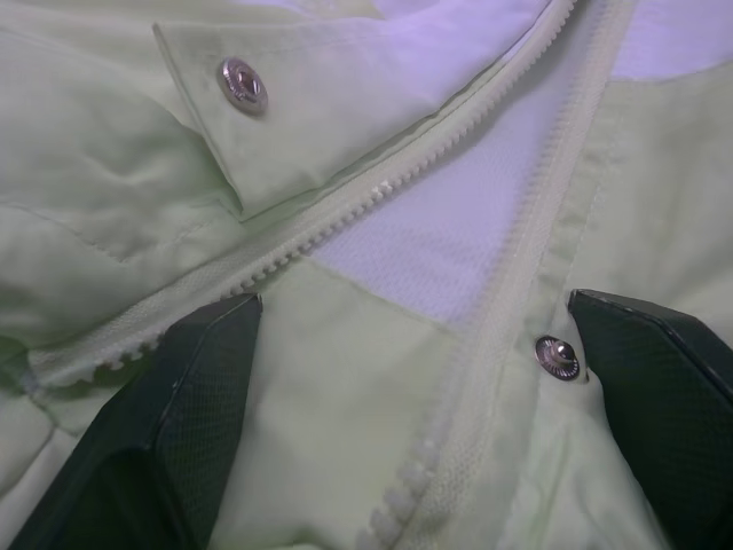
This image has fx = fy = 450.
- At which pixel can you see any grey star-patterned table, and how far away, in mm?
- No grey star-patterned table in view, so I can't say.
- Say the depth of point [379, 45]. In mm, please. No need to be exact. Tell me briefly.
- 122 millimeters.
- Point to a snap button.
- [243, 85]
